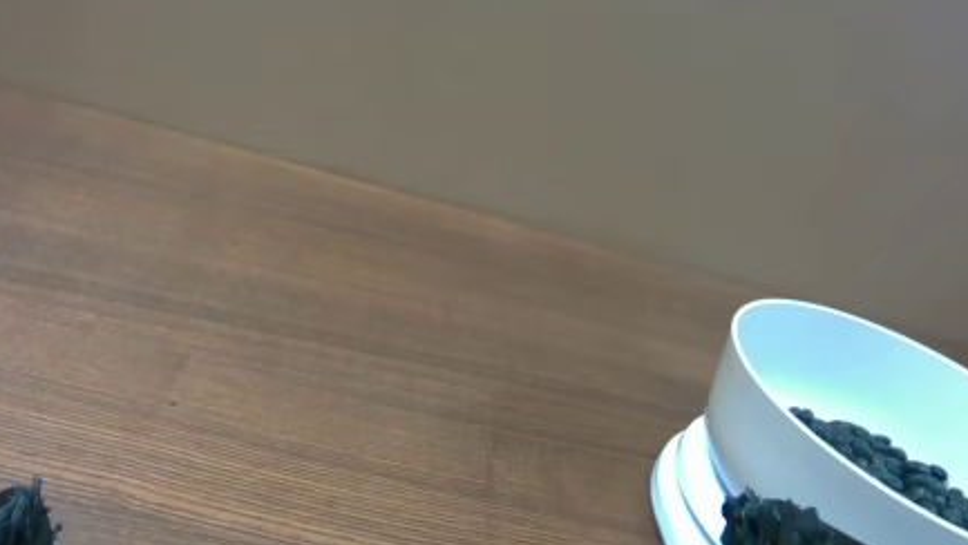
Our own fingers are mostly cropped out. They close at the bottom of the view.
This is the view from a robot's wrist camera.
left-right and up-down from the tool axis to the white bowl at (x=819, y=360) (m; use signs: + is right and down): +0.22, +0.14
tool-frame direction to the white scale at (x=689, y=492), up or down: down
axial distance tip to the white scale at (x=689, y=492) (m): 0.19
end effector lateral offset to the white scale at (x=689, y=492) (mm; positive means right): +131
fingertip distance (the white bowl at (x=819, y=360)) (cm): 37
